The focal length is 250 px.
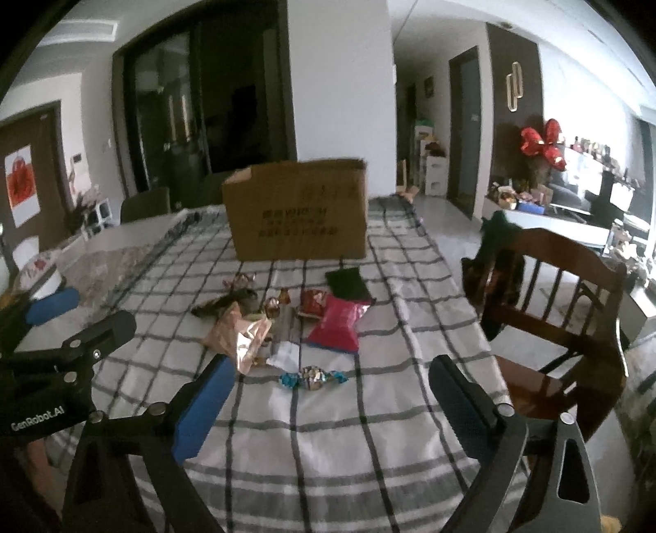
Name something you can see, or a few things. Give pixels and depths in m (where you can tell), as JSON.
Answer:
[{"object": "blue-ended wrapped candy", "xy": [313, 376], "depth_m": 0.219}, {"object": "dark green packet", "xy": [347, 282], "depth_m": 0.350}, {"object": "wooden chair", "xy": [549, 326]}, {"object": "open cardboard box", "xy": [297, 209], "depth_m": 0.372}, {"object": "tan foil pouch", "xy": [238, 334], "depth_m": 0.243}, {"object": "pink packet", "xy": [338, 322], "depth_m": 0.266}]

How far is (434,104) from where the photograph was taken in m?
3.007

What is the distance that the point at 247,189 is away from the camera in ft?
1.165

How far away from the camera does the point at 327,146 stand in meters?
1.338

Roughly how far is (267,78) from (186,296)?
1602 mm

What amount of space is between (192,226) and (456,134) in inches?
134.16

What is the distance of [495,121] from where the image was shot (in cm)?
163.1

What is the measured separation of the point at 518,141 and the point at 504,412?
9.048 feet

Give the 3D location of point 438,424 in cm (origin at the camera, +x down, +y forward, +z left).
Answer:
(12.1, 17.8, -9.1)

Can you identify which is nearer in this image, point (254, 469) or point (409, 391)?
point (254, 469)

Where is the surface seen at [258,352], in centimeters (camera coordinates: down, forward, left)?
(7.4, 25.2, 7.8)

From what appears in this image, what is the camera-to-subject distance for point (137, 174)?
1.495 meters

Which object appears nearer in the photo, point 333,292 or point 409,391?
point 409,391

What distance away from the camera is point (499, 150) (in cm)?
177.7

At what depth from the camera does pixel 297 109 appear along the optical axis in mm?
1208

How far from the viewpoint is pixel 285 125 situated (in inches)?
53.00

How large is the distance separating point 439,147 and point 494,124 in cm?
152.7

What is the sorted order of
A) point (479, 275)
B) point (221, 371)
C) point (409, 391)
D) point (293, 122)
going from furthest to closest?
point (293, 122) → point (479, 275) → point (409, 391) → point (221, 371)
